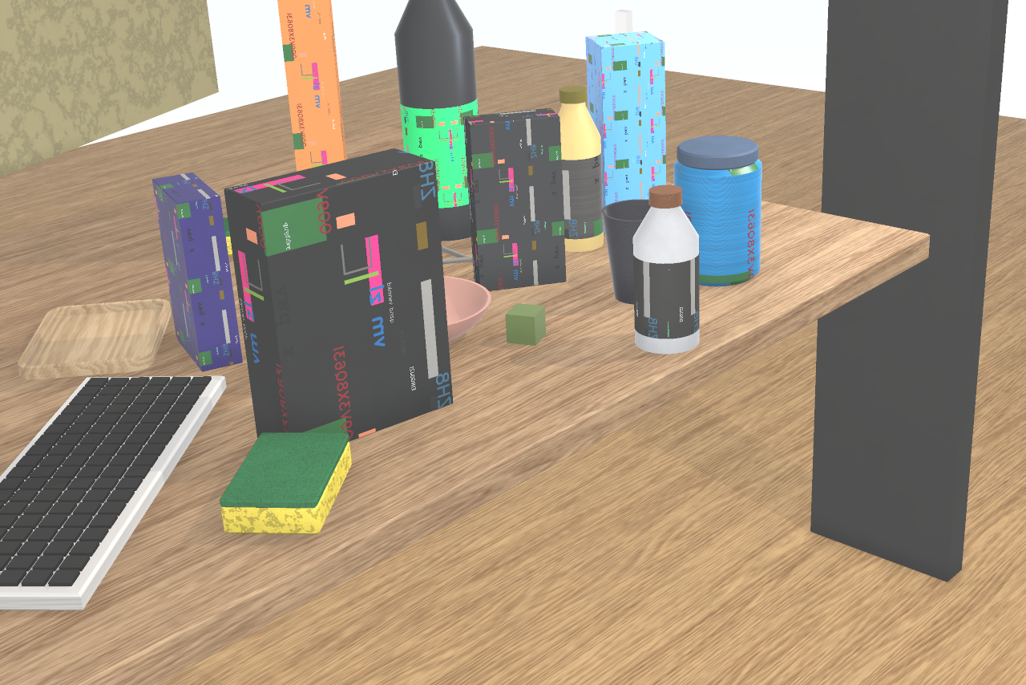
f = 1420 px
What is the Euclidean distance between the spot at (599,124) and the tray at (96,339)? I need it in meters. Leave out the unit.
0.59
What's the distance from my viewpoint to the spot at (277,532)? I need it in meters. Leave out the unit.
1.04
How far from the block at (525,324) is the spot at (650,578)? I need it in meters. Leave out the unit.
1.45
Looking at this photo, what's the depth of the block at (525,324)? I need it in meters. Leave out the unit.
1.33
